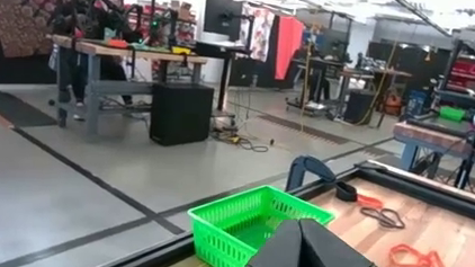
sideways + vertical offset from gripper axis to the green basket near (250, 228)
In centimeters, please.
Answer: left: 3.5 centimetres, down: 18.1 centimetres
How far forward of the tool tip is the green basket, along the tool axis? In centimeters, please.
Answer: 34.0 centimetres
